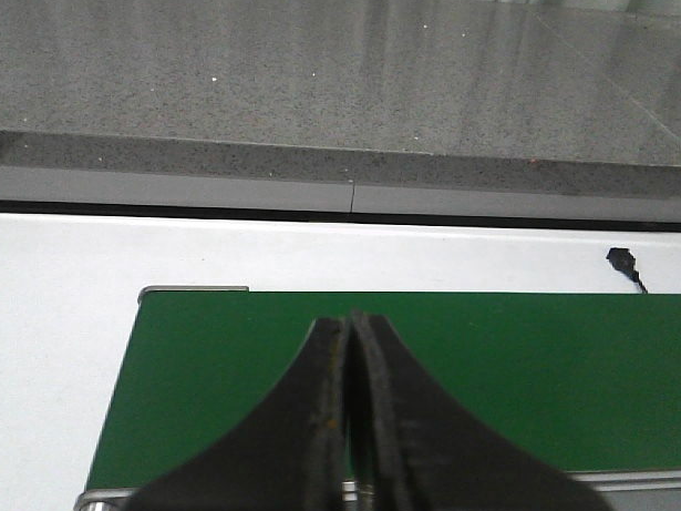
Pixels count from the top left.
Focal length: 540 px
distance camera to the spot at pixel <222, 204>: 59.7 cm
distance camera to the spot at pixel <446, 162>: 56.2 cm
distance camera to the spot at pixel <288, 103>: 61.6 cm
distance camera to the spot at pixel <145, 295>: 40.4 cm
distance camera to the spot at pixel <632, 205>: 62.8 cm
